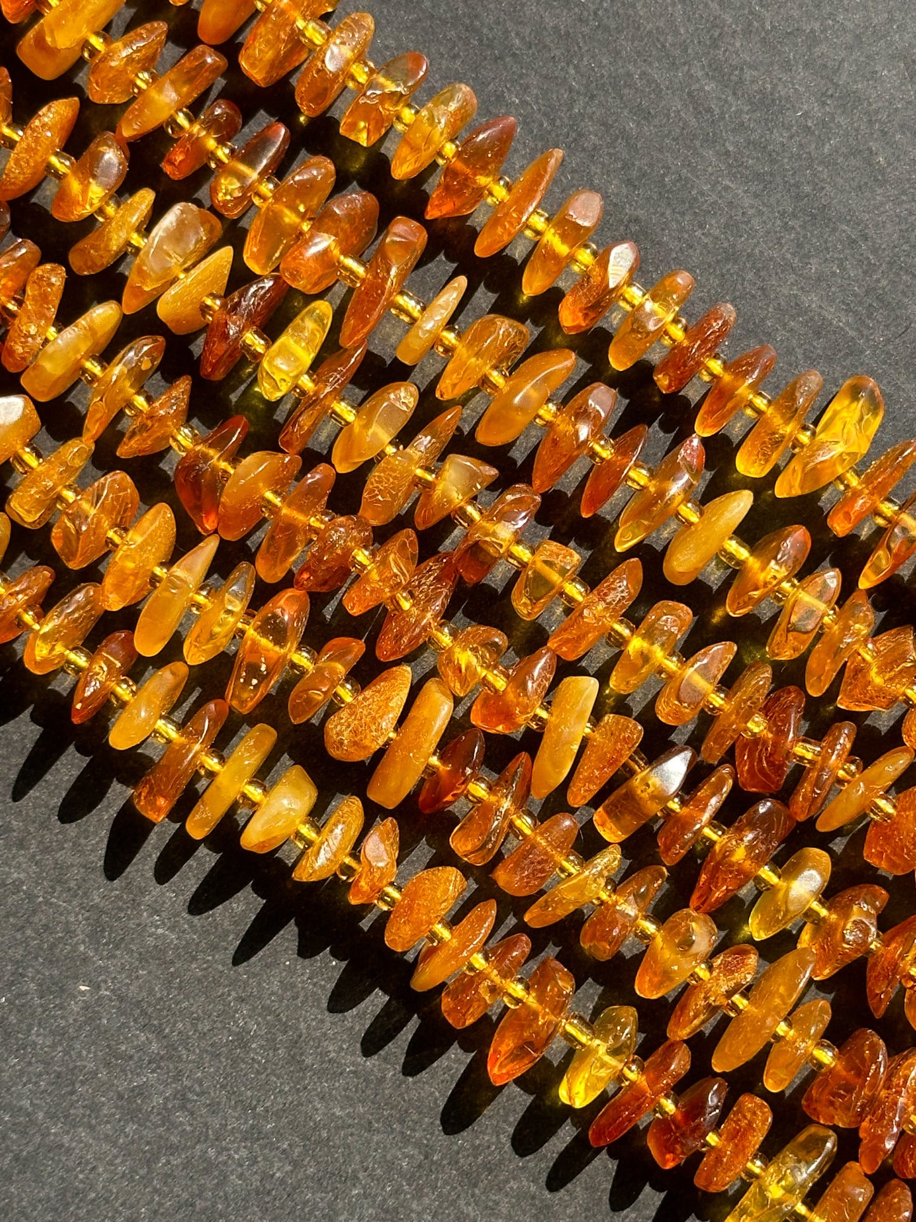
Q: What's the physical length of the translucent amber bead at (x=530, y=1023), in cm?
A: Somewhere around 1.3 cm.
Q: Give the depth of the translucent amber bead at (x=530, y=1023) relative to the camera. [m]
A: Its depth is about 0.173 m.
